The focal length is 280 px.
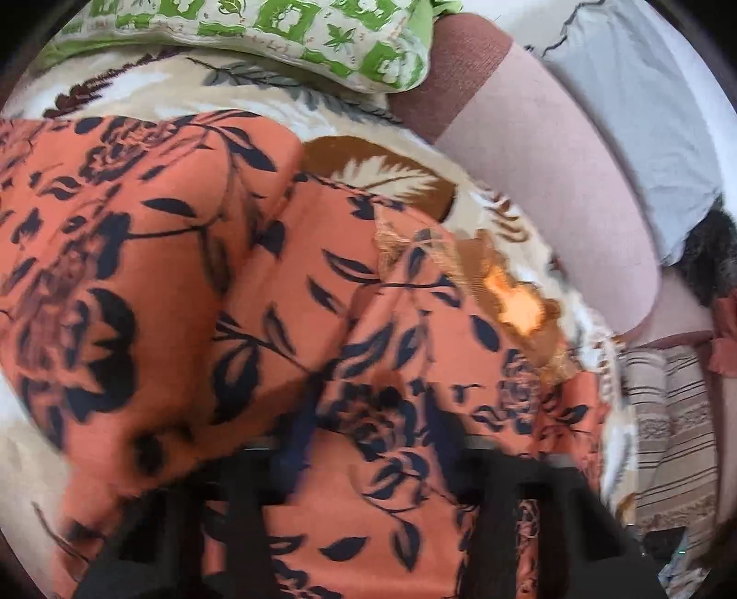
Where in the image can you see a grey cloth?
(635, 115)

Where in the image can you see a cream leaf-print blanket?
[378,170]

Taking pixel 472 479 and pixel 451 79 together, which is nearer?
pixel 472 479

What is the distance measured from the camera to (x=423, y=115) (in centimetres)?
28.8

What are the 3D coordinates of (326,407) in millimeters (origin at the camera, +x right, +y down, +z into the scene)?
(-15, 33, 100)

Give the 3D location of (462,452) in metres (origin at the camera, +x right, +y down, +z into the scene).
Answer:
(0.027, 0.038, 0.070)

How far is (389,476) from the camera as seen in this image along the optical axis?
102mm

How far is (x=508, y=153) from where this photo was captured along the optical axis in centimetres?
30.1

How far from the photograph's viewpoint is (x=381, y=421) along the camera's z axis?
0.109 m

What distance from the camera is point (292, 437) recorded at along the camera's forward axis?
74 millimetres

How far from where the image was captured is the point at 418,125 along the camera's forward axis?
0.976ft

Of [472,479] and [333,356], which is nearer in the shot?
[472,479]

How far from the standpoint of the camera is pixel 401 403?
11.5 centimetres

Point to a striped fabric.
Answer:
[667, 442]

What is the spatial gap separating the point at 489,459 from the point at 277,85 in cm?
26.6

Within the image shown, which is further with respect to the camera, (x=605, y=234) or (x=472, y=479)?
(x=605, y=234)

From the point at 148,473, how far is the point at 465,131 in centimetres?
41.4

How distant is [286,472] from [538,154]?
432 mm

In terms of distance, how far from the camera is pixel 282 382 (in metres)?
0.098

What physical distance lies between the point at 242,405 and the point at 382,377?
56 millimetres
